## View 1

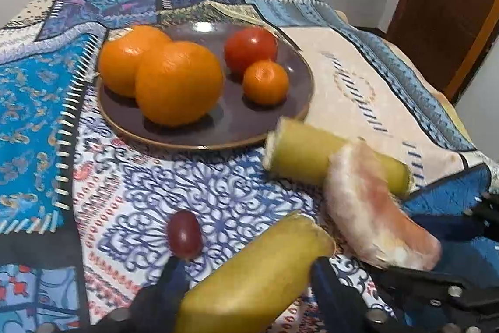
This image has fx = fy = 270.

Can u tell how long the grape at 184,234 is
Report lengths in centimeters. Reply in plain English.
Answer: From one end to the other, the grape at 184,234 is roughly 2.8 cm.
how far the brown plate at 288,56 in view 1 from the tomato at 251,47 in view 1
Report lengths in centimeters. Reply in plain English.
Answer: The distance separating the brown plate at 288,56 in view 1 and the tomato at 251,47 in view 1 is roughly 5.8 cm.
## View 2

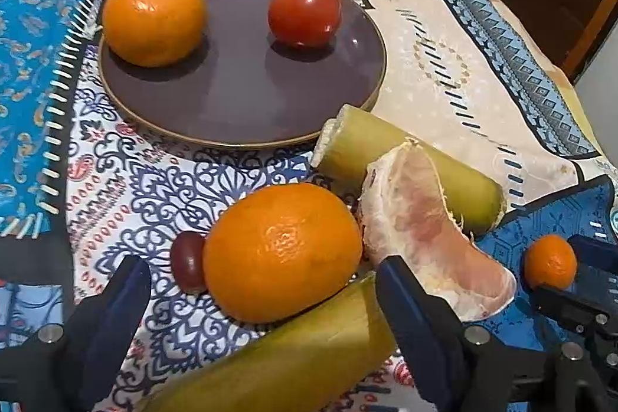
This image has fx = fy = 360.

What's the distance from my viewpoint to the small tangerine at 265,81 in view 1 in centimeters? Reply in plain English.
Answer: Along the camera's viewing axis, the small tangerine at 265,81 in view 1 is 19.6 cm out.
